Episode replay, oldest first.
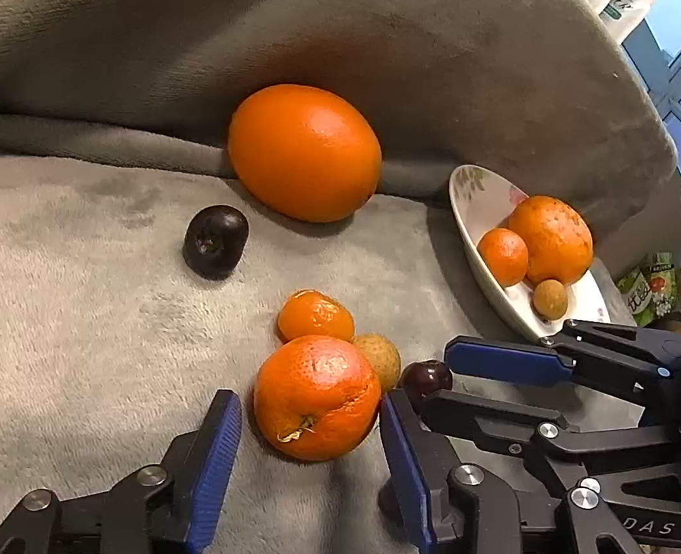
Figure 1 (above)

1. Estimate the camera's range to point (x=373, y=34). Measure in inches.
6.2 inches
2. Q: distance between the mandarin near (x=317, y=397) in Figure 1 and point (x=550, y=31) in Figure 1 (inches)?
9.3 inches
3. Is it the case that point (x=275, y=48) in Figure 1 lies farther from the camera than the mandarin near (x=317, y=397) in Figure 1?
yes
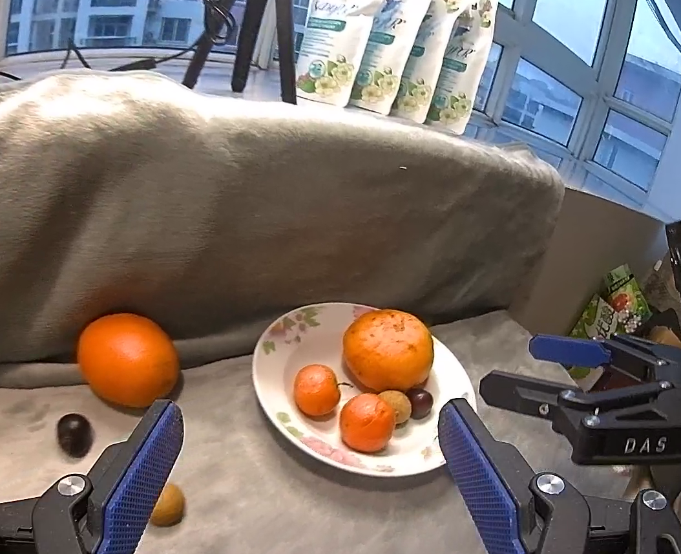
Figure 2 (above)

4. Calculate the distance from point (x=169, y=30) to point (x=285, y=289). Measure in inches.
32.1 inches
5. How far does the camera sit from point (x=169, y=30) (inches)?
29.3 inches
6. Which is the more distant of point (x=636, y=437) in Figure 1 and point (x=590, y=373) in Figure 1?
point (x=590, y=373) in Figure 1
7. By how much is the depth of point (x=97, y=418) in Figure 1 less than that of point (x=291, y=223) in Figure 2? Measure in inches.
7.1 inches
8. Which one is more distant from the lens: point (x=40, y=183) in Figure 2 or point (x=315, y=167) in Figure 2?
point (x=315, y=167) in Figure 2
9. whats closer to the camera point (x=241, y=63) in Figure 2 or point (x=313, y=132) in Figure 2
point (x=313, y=132) in Figure 2
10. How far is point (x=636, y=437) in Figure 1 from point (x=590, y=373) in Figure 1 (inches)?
2.3 inches
